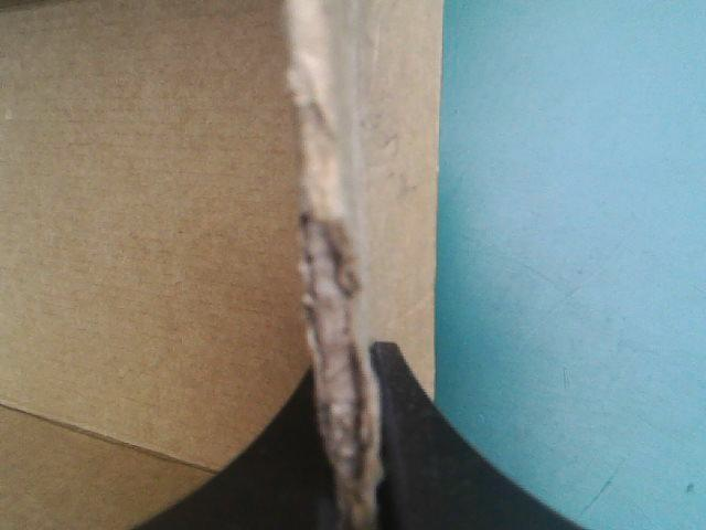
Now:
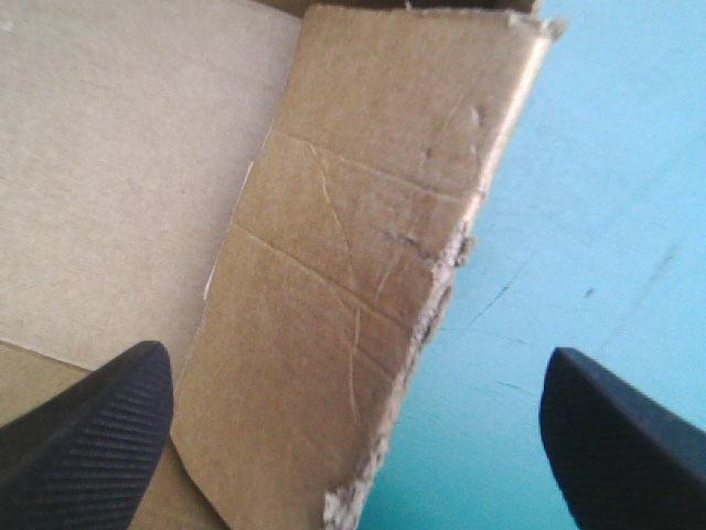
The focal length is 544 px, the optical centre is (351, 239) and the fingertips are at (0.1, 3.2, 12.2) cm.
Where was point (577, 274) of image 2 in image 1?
[675, 470]
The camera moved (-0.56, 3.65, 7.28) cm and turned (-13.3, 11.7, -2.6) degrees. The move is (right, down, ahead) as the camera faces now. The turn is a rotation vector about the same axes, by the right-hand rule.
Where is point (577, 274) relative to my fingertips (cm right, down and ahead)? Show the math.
Same point in image 1: (675, 470)
Lens distortion: small
Corrected for the turn = (675, 470) rotated by (13.3, -11.7, 2.6) degrees = (517, 328)
Shift in x = 517 - 577 = -60 px
Pixels from centre = 517 - 351 = 166 px
Depth = (focal length * move right - pixels from centre * move ahead) / shift = (544 * (-0.56) - 166 * 7.28) / (-60) = (-304.64 - 1208.48) / (-60) = -1513.12 / (-60) = 25.2 cm
Right of the camera = (x - centre x) * depth / focal length = (577 - 351) * 25.2 / 544 = 10.5 cm
Down from the camera = (y - centre y) * depth / focal length = (274 - 239) * 25.2 / 544 = 1.6 cm
From the fingertips = (right, down, depth) - fingertips = (10.5, 1.6, 25.2) - (0.1, 3.2, 12.2) = (10.4, -1.6, 13.0) cm
Is that point where the fingertips would close? no
